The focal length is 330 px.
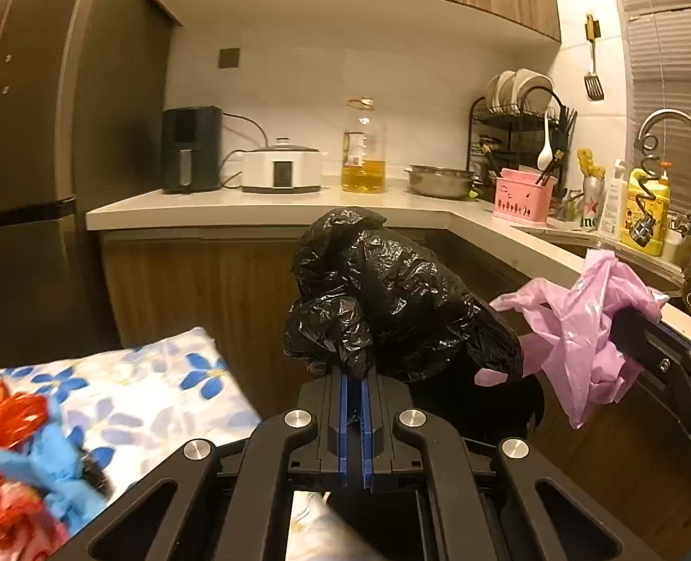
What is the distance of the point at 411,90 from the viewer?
118.0 cm

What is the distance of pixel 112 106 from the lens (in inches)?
27.10

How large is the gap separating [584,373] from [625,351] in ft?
0.088

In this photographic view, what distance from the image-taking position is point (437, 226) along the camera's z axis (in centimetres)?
79.7

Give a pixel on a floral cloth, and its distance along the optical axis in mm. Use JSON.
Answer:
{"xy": [144, 385], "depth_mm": 361}

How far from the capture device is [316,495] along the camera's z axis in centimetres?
25.4

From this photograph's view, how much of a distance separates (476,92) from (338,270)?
58.55 inches

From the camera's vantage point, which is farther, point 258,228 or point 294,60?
point 294,60

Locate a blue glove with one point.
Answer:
[53, 465]

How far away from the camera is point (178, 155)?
900mm

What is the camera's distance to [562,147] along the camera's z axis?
915mm

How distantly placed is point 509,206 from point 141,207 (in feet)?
3.112

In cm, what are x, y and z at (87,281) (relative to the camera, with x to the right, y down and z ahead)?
(-69.1, 0.5, 68.2)

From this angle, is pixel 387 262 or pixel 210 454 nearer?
pixel 210 454

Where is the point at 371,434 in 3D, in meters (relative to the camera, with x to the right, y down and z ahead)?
(0.006, 0.037, 0.073)

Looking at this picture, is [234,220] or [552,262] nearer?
[552,262]

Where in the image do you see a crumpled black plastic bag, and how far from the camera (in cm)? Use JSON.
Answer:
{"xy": [383, 300], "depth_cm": 10.4}

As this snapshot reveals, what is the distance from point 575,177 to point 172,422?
51.02 inches

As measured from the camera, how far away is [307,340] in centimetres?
10.9

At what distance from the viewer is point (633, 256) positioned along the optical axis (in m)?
0.612
